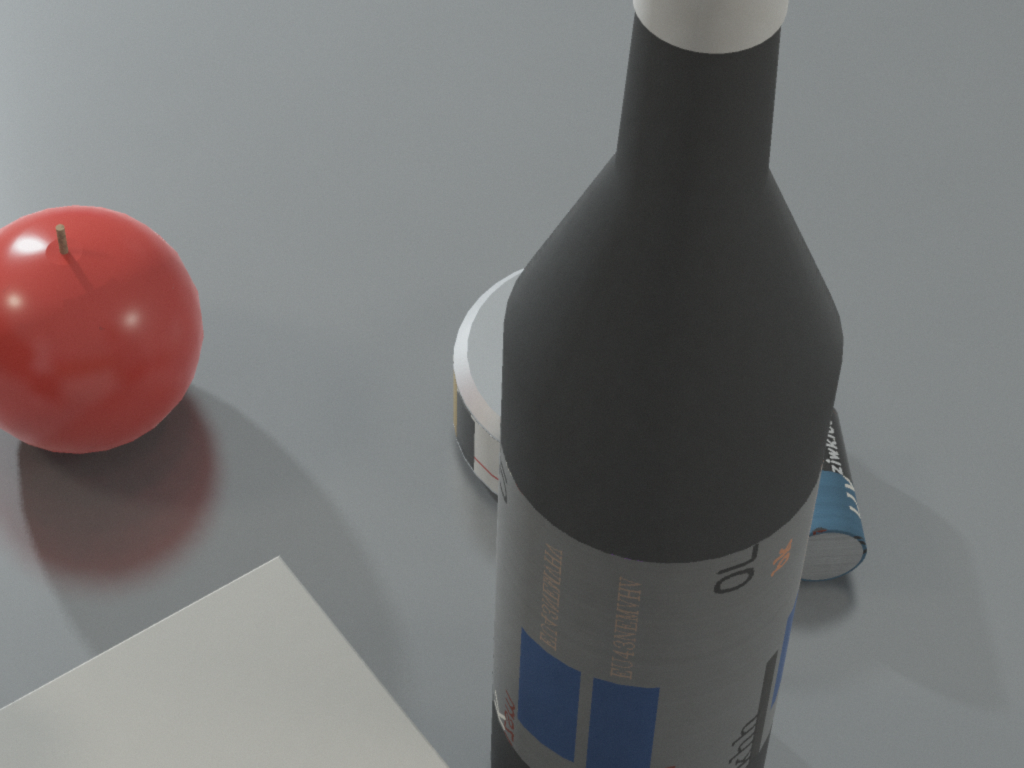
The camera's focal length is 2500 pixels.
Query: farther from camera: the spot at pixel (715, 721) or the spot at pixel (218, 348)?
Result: The spot at pixel (218, 348).
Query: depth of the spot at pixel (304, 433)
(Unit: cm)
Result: Approx. 77.5 cm.
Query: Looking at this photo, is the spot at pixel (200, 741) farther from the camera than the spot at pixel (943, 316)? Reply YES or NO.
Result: NO.
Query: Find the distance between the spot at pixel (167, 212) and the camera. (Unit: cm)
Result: Approx. 83.3 cm.
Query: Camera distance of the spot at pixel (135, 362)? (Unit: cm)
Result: Approx. 72.6 cm.
